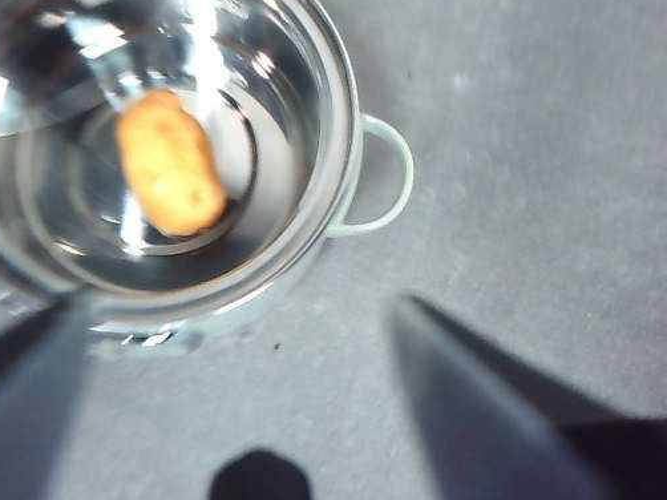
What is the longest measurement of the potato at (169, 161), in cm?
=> 9
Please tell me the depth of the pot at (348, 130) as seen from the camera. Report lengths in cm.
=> 33
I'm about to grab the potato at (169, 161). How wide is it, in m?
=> 0.05
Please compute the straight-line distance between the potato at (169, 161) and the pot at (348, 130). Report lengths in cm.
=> 10
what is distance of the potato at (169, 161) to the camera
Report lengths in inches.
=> 14
